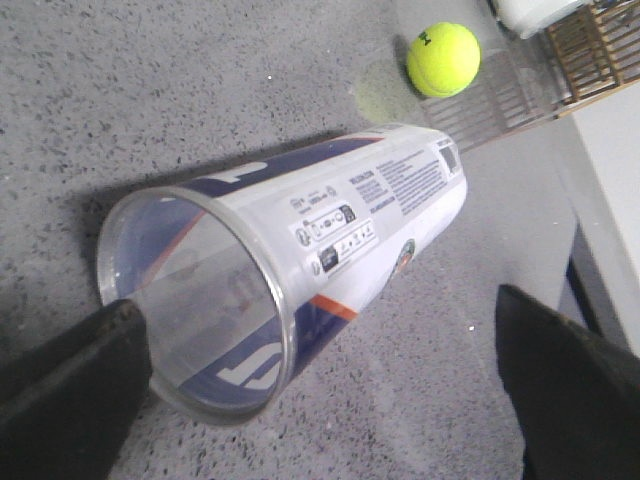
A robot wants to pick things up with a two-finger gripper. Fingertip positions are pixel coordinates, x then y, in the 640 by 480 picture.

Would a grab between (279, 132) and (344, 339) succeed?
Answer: Yes

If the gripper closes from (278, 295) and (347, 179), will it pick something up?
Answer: No

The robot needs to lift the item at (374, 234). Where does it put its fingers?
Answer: [[283, 128], [375, 304]]

